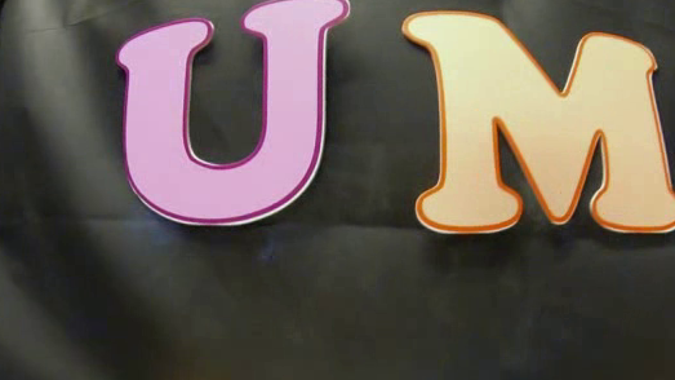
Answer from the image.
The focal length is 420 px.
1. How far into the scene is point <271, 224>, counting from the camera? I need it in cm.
It's roughly 44.2 centimeters from the lens.
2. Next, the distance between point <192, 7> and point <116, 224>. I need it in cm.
I'd say 35.6 centimeters.
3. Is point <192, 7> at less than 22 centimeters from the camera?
no
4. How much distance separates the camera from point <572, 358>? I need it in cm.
Maybe 37.4 centimeters.
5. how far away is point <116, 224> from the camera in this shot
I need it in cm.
I'd say 47.9 centimeters.
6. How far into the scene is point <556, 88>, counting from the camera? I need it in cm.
That's 41.8 centimeters.
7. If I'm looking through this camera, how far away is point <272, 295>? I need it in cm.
It's 43.6 centimeters away.
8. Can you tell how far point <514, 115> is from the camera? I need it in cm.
Roughly 41.9 centimeters.
